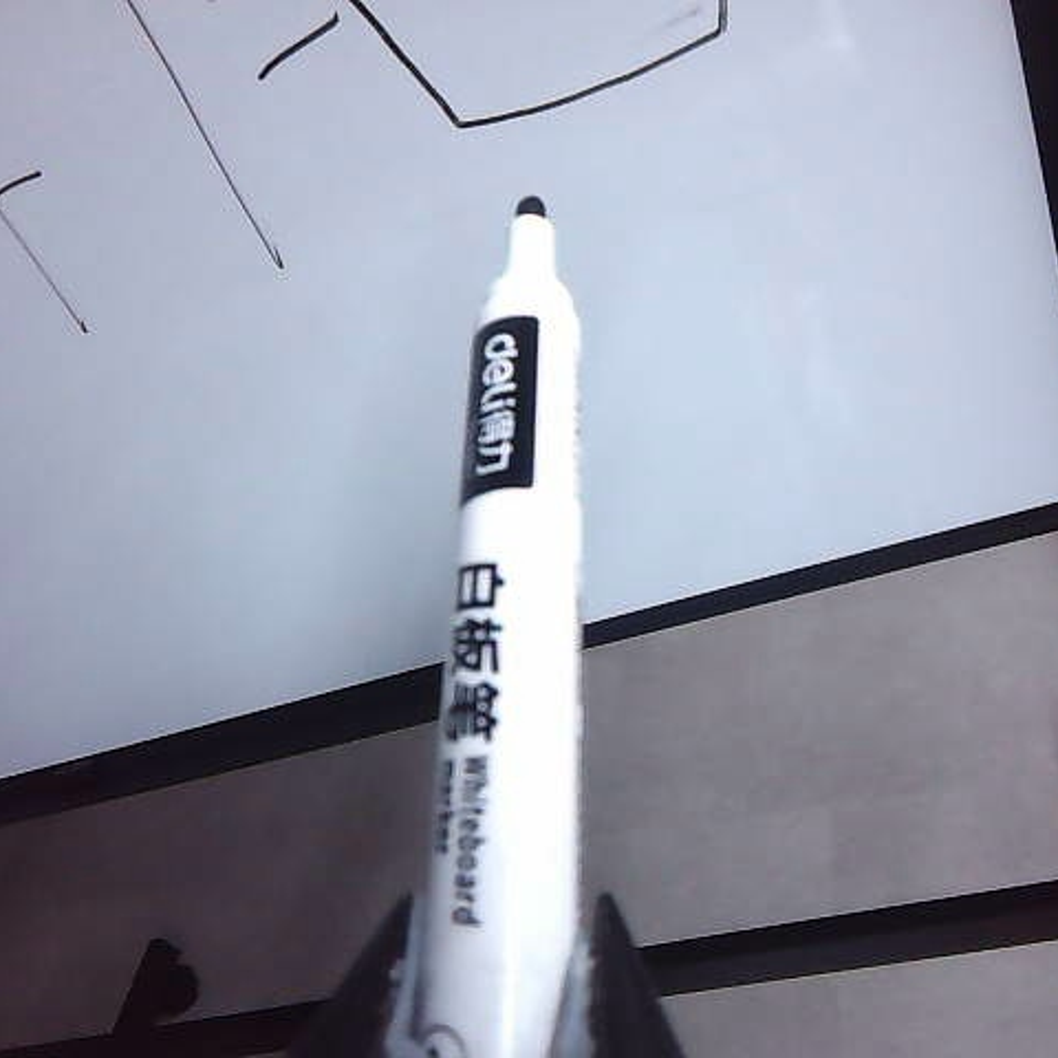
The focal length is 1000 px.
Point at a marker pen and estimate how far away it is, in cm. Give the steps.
Position in the image: (508, 598)
Endpoints: (453, 633), (580, 643)
Size in pixels = √((580 - 453)² + (643 - 633)²) = 127 px
Actual size ≈ 1.4 cm
Depth = focal length × actual size / size in pixels = 1000 × 1.4 / 127 = 11.0 cm
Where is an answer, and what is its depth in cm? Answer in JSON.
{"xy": [545, 100], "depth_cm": 35.2}
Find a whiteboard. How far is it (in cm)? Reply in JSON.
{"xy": [812, 375], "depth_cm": 42.0}
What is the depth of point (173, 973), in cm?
119.1
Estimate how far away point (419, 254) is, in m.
0.39
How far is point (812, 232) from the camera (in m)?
0.38
